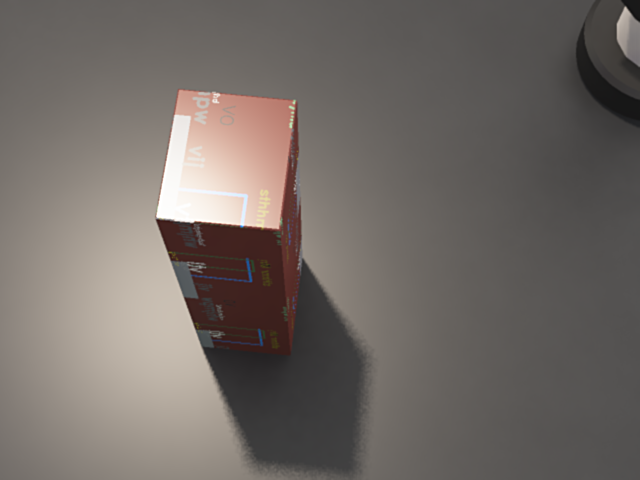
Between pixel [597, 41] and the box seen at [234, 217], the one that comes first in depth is the box seen at [234, 217].
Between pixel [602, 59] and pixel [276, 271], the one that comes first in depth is pixel [276, 271].
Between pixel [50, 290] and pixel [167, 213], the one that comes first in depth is pixel [167, 213].
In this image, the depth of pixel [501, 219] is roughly 763 mm.
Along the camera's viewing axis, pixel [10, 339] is 730 mm out.
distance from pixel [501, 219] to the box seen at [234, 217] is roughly 295 mm
